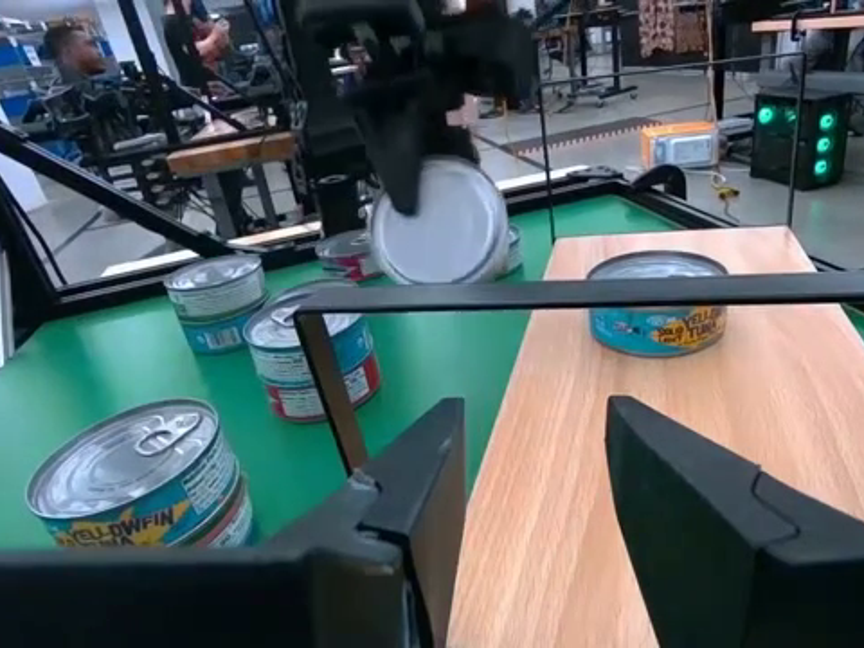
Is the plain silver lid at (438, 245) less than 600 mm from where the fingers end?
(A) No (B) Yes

B

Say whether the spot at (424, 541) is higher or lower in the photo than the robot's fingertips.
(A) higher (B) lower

B

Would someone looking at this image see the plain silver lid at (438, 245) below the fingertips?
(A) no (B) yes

A

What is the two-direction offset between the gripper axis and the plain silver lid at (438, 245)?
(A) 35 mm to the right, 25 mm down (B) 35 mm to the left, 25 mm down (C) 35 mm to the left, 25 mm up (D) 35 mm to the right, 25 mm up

B

